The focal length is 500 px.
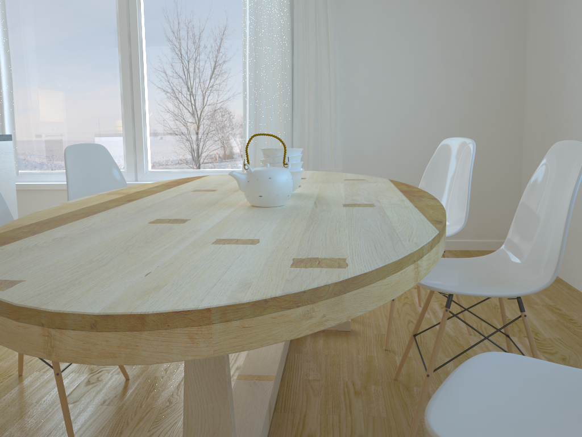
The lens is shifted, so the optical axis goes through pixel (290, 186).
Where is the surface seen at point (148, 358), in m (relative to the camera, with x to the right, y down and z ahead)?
(-0.17, 0.21, 0.62)

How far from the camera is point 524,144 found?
3.76 metres

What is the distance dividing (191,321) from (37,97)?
13.9 feet

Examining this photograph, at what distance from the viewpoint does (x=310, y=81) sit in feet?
12.5

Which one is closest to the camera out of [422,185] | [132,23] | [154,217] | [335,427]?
[154,217]

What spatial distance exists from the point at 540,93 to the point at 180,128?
2717 millimetres

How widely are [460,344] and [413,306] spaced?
487mm

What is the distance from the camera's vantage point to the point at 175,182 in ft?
7.18

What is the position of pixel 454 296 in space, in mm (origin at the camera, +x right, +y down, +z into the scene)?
(923, 621, 2841)

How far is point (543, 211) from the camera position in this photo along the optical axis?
165 centimetres

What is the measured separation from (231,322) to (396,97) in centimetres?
344

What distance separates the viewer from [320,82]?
151 inches

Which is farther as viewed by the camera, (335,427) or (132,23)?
(132,23)

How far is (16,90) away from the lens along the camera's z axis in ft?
13.9

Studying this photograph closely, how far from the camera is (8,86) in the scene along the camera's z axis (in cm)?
411

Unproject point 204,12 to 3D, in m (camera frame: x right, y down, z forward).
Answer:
(-0.69, -1.39, 4.02)

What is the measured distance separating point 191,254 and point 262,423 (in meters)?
0.81

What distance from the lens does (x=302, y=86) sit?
3842mm

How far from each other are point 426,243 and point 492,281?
31.6 inches

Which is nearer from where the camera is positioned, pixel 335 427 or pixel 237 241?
pixel 237 241

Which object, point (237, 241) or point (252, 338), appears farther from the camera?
point (237, 241)

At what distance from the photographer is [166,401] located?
178 cm

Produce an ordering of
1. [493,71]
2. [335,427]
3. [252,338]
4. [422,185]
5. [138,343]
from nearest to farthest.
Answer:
[138,343], [252,338], [335,427], [422,185], [493,71]
